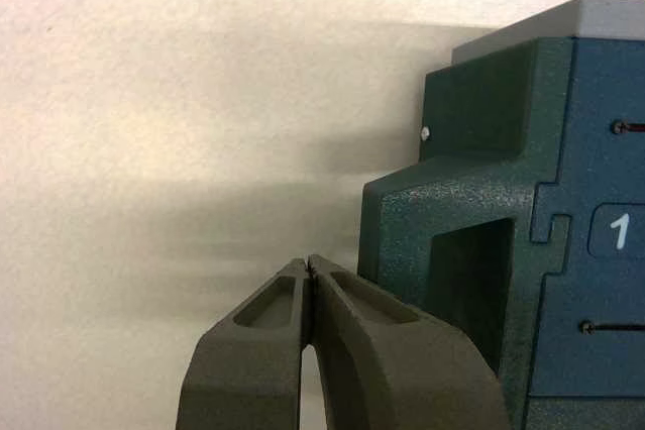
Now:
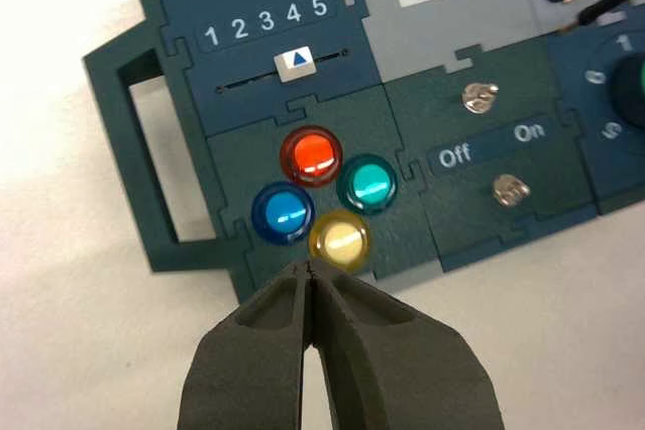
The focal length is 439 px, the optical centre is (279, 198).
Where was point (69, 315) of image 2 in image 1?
[291, 161]
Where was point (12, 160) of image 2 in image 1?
out of view
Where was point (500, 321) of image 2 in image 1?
out of view
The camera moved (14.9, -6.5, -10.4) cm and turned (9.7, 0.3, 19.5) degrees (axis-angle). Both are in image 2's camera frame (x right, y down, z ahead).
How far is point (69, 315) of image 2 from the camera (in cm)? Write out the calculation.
In image 1: (291, 161)
Lens distortion: small
With the camera's turn undone = (291, 161) rotated by (-9.7, -0.3, -19.5) degrees = (288, 233)
Parallax in x = 288 - 69 = 219 px
Pixels from centre = 288 - 279 = 9 px
Depth = (focal length · move right - pixels from centre · move ahead) / parallax = (439 · 14.9 - 9 · (-10.4)) / 219 = (6541.1 - (-93.6)) / 219 = 6634.7 / 219 = 30.3 cm
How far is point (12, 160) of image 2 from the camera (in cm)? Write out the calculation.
In image 1: out of view, so can't triangulate
Depth by eye ≈ 30.2 cm
